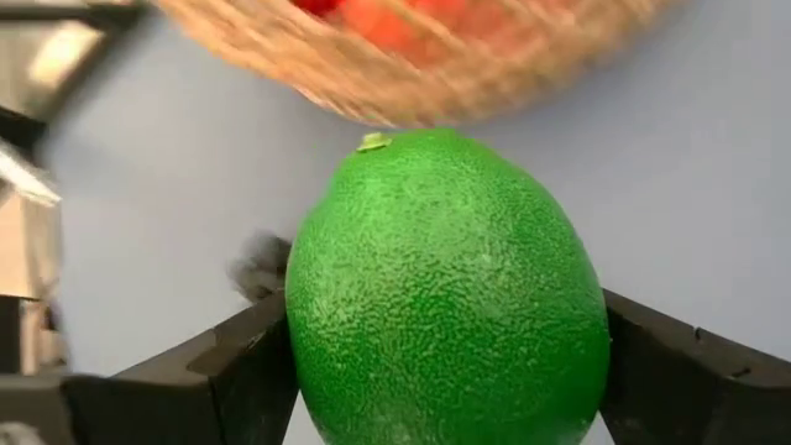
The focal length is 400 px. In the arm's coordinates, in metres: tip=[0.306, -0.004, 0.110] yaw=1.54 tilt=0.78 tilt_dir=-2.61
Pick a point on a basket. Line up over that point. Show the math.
Basket: at (388, 92)
Going straight down, the gripper lands at: (435, 292)
Offset right in the picture ≈ -0.041 m
Offset up in the picture ≈ 0.103 m
Picture right, in the arm's axes = (cos(yaw), sin(yaw)) = (cos(1.54), sin(1.54)) = (0.031, 1.000)
Picture up, in the arm's axes = (-sin(yaw), cos(yaw)) = (-1.000, 0.031)
Move = offset right × picture right + offset up × picture up = -0.041 × (0.031, 1.000) + 0.103 × (-1.000, 0.031) = (-0.104, -0.038) m
New position = tip + move = (0.306, -0.004) + (-0.104, -0.038) = (0.202, -0.042) m
Length of the move = √((-0.104)² + (-0.038)²) = 0.111 m
Already lined up (within 0.02 m)? 0.111 ≥ 0.02, so no
